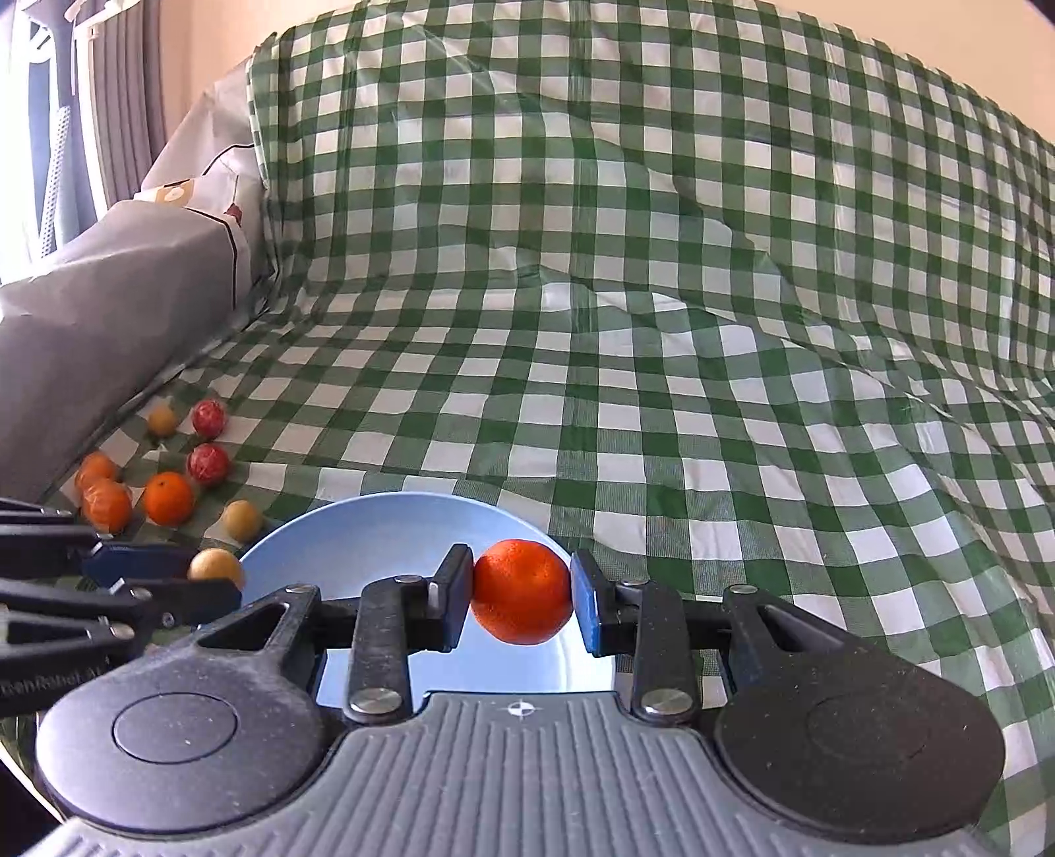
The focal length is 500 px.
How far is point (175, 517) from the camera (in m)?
0.274
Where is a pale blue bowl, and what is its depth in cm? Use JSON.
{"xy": [396, 528], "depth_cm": 27.6}
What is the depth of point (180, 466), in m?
0.322
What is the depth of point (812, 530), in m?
0.294
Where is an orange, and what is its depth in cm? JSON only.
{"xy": [522, 591], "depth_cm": 12.0}
